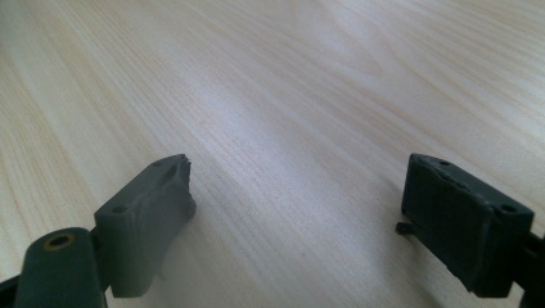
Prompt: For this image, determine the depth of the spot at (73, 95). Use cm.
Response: 13.1cm.

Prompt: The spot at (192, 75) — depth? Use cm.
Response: 13.8cm or so.

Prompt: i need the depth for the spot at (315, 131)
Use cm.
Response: I'd estimate 12.2cm.

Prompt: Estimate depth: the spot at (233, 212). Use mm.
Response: I'd estimate 104mm.

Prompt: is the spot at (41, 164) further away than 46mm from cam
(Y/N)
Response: Y

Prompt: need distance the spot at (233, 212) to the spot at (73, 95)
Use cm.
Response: Around 9.7cm.

